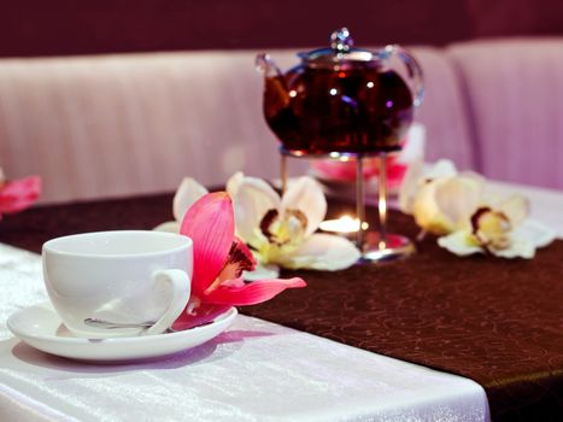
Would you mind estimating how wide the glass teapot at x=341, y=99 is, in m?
roughly 0.15 m

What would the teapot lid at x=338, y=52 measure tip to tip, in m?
roughly 0.07 m

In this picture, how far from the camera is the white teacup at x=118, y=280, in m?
roughly 1.22 m

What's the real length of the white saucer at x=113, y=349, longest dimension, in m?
roughly 0.15 m

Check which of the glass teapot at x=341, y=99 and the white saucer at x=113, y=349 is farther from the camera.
the glass teapot

